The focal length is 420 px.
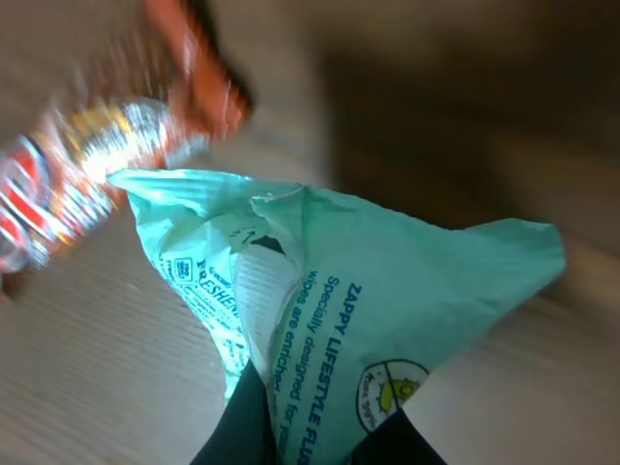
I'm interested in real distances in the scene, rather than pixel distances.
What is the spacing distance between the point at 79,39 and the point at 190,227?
0.10 metres

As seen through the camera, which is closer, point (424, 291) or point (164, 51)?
point (424, 291)

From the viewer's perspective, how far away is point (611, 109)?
11.6 centimetres

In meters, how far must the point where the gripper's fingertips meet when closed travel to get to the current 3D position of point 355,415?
0.03

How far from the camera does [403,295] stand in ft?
0.24

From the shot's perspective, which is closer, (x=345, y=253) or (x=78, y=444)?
(x=345, y=253)

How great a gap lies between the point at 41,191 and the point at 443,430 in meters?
0.17

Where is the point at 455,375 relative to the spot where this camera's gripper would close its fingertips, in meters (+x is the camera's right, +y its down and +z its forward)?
(0.054, 0.016, 0.056)

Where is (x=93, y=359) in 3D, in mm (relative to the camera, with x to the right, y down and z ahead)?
(-103, 61, 197)

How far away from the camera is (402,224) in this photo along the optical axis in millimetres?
88

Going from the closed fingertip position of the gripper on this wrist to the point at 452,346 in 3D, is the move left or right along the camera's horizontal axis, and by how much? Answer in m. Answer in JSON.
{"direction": "right", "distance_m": 0.027}

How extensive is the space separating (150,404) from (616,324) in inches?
7.45

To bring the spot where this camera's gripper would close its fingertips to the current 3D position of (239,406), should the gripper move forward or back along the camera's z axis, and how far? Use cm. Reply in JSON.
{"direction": "back", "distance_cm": 3.1}

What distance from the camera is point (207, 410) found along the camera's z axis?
18.6 centimetres

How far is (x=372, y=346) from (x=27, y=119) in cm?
17.4

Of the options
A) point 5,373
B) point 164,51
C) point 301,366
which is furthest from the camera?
point 5,373

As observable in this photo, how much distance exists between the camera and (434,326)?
7.3cm

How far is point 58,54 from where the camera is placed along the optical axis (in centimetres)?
15.6

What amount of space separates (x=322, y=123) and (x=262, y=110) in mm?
21

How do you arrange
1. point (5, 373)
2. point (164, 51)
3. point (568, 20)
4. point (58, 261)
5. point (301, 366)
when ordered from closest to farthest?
point (301, 366) < point (568, 20) < point (164, 51) < point (58, 261) < point (5, 373)

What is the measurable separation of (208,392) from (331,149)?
11.9cm

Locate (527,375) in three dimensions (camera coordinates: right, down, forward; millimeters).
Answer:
(74, 49, 144)

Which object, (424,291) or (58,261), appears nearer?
(424,291)

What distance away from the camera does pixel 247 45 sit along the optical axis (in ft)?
0.45

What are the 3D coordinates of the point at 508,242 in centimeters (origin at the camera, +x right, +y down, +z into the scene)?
(4.3, 0.2, 9.1)

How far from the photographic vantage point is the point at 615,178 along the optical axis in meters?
0.12

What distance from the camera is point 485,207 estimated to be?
13.2 centimetres
